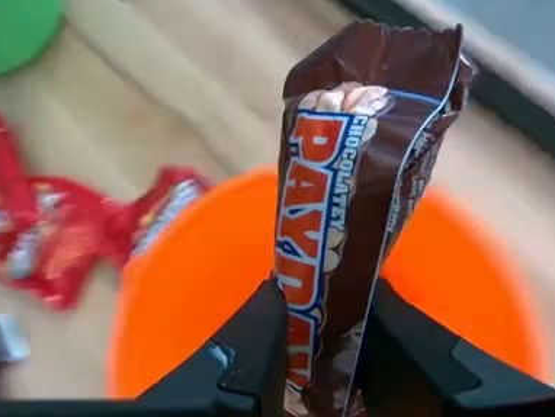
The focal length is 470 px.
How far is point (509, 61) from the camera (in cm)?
28.5
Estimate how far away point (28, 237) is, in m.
0.306
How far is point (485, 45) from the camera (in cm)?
29.0
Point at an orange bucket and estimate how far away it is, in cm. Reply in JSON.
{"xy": [191, 279], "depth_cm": 20.2}
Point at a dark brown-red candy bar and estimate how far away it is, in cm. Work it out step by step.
Location: (375, 90)
Opposite edges: (285, 411), (393, 28)
Size in the image = √((393 - 285)² + (411 - 28)²) = 398 px
Actual size ≈ 8.0 cm
Distance = focal length × actual size / size in the image = 470 × 8.0 / 398 = 9.4 cm
